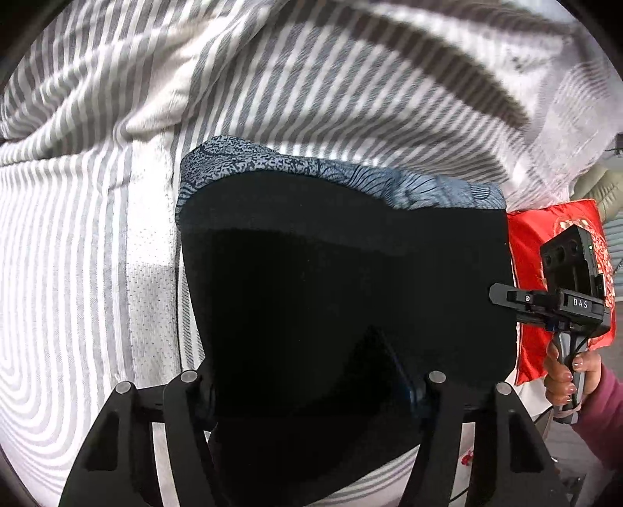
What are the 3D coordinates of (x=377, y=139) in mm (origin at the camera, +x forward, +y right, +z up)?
(216, 65, 130)

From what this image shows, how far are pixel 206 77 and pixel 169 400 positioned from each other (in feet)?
0.624

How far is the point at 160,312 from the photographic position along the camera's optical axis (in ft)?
0.521

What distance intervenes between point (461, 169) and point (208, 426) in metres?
0.341

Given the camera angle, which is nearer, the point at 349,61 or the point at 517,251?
the point at 349,61

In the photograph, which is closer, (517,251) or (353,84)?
(353,84)

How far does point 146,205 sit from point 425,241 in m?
0.217

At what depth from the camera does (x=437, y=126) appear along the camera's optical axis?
0.595ft

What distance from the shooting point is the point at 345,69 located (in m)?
0.135

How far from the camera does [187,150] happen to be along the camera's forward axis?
7.15 inches

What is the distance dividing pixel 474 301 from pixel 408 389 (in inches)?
4.78

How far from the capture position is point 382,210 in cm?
14.2

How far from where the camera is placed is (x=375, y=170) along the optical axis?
14.4 centimetres

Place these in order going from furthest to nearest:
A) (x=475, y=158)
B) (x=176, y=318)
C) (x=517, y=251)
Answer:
(x=517, y=251)
(x=475, y=158)
(x=176, y=318)

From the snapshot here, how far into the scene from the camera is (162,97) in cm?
12.1

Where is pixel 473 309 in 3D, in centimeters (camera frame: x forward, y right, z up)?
(15.2, 12.1, -3.2)

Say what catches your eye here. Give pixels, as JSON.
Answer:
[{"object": "red cushion", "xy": [545, 234]}, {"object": "grey patterned band", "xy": [335, 171]}, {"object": "pants", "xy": [342, 296]}, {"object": "striped bed", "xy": [78, 253]}]

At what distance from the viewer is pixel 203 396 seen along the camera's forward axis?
0.070 metres
